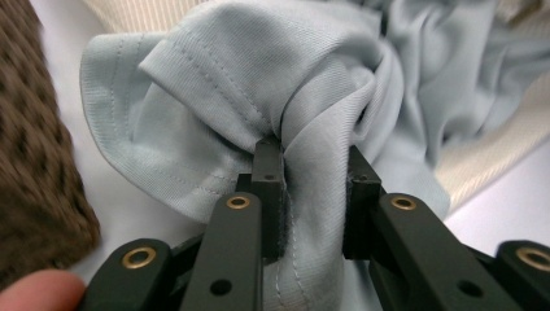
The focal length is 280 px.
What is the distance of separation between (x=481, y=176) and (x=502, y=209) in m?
0.019

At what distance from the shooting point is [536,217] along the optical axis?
144 mm

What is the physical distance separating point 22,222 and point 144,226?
48 millimetres

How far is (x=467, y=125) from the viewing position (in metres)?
0.153

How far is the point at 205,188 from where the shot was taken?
3.73 inches

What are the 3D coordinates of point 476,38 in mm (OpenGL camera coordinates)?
(107, 63, -149)

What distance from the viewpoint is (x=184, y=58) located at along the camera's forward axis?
0.079 meters

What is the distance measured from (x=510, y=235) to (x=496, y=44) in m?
0.105

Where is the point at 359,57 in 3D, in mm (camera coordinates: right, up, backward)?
(28, 33, -94)

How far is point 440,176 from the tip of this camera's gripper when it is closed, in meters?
0.085

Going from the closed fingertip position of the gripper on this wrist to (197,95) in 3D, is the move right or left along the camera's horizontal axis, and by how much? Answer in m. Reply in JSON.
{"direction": "left", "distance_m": 0.032}

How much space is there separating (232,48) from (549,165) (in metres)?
0.192

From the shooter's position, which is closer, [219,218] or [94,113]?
[219,218]

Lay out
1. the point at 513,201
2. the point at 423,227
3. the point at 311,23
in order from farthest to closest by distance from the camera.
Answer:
the point at 513,201 > the point at 311,23 > the point at 423,227

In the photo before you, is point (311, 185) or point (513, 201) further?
point (513, 201)

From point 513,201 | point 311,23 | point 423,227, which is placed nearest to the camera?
point 423,227

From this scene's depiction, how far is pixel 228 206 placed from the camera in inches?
2.71

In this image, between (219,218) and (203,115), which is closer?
(219,218)

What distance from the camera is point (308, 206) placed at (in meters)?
0.080

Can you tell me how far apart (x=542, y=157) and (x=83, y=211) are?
9.56 inches

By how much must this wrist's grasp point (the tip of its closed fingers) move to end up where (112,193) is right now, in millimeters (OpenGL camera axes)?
(-89, -11, -22)

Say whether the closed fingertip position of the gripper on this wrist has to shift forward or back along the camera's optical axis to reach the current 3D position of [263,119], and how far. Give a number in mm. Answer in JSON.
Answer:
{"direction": "back", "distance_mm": 22}

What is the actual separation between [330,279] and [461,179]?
0.370 feet

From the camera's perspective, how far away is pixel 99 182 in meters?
0.139

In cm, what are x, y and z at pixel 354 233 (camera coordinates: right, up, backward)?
(2.2, -2.2, -7.8)

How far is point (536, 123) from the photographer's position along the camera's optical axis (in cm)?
17.1

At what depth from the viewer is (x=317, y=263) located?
7.5 cm
